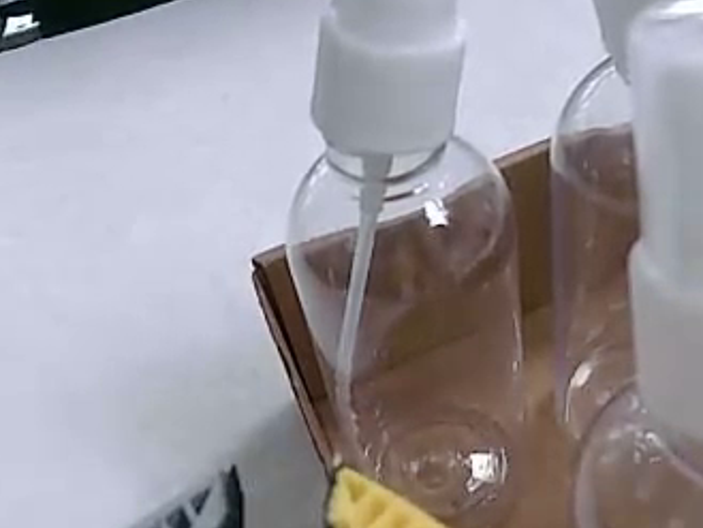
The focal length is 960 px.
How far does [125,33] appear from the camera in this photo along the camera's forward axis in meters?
0.396

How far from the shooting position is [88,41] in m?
0.397

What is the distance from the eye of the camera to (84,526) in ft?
0.779

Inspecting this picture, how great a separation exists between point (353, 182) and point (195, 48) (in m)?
0.240

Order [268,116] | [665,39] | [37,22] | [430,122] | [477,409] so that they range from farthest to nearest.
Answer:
[37,22] > [268,116] > [477,409] > [430,122] > [665,39]

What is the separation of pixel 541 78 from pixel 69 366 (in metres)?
0.179

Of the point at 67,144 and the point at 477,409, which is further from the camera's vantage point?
the point at 67,144

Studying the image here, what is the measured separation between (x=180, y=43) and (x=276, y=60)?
0.046 meters

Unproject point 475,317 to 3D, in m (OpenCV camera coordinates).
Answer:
(0.023, 0.010, 0.177)

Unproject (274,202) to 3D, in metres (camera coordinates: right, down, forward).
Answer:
(-0.025, -0.020, 0.310)

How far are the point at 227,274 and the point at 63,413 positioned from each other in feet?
0.208

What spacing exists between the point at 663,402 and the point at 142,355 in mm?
194

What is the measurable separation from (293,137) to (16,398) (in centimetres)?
12.6

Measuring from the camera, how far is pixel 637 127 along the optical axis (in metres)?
0.095

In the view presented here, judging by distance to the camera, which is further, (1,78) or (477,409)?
(1,78)

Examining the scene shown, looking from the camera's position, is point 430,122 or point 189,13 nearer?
point 430,122

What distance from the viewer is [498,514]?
0.735 ft

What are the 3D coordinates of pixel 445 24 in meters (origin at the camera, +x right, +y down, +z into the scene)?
(0.013, -0.034, 0.140)

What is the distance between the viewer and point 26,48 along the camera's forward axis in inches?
15.85

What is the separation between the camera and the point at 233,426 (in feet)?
0.824

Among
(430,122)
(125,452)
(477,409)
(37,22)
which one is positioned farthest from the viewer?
(37,22)

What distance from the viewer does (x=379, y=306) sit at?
171 millimetres

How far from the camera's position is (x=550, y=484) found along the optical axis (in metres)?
0.228
